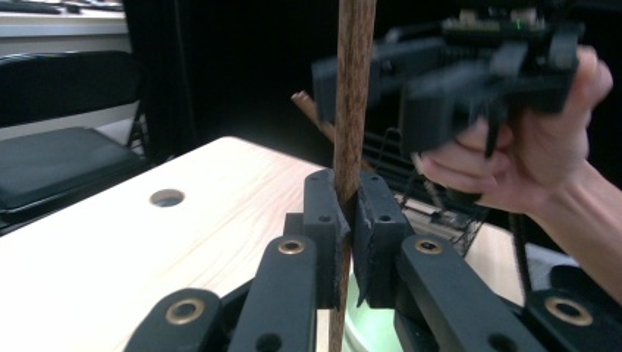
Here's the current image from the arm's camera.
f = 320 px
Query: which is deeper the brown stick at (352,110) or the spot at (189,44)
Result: The spot at (189,44).
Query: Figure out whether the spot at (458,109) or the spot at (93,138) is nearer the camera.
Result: The spot at (458,109).
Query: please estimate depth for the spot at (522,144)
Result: 196 mm.
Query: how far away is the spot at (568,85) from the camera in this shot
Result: 137 mm.
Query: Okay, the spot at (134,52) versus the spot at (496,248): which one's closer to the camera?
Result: The spot at (496,248).
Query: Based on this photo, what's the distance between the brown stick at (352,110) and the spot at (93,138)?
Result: 1239 mm.
